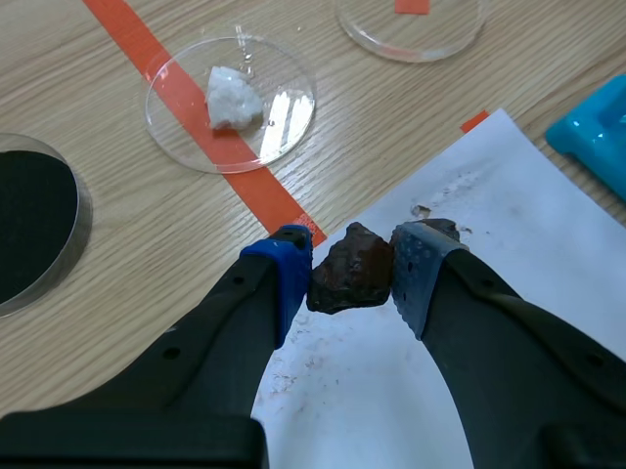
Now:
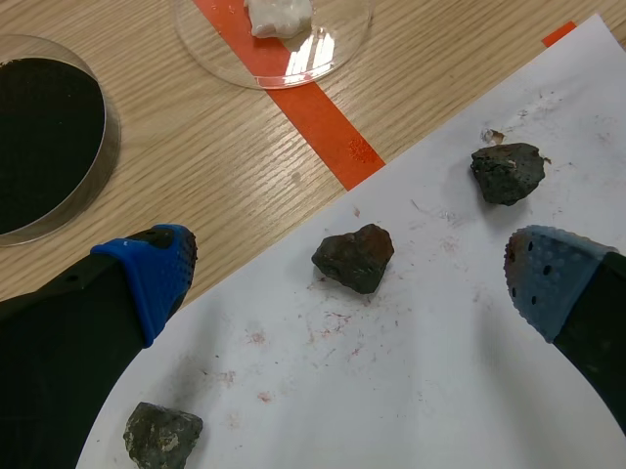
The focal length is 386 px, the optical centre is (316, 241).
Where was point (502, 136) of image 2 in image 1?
[428, 210]
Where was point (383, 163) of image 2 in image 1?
[325, 237]
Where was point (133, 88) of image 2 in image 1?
[105, 175]
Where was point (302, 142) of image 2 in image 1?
[254, 219]
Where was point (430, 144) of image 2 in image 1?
[366, 219]
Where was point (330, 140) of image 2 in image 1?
[278, 217]
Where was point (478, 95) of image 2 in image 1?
[407, 175]
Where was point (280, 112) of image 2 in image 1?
[234, 194]
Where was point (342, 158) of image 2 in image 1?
hidden
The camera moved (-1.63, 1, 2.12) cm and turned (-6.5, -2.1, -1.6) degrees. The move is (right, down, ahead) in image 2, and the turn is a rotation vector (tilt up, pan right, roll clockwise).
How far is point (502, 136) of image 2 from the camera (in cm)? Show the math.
Same point in image 1: (428, 210)
Lens distortion: small
With the camera's turn undone = (428, 210) rotated by (6.5, 2.1, 1.6) degrees = (447, 168)
Shift in x = 447 - 502 = -55 px
Pixels from centre = 447 - 316 = 131 px
Depth = (focal length * move right - pixels from centre * move ahead) / shift = (386 * (-1.63) - 131 * 2.12) / (-55) = (-629.18 - 277.72) / (-55) = -906.9 / (-55) = 16.5 cm
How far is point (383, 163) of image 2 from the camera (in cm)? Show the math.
Same point in image 1: (325, 237)
Lens distortion: small
With the camera's turn undone = (325, 237) rotated by (6.5, 2.1, 1.6) degrees = (340, 193)
Shift in x = 340 - 383 = -43 px
Pixels from centre = 340 - 316 = 24 px
Depth = (focal length * move right - pixels from centre * move ahead) / shift = (386 * (-1.63) - 24 * 2.12) / (-43) = (-629.18 - 50.88) / (-43) = -680.06 / (-43) = 15.8 cm
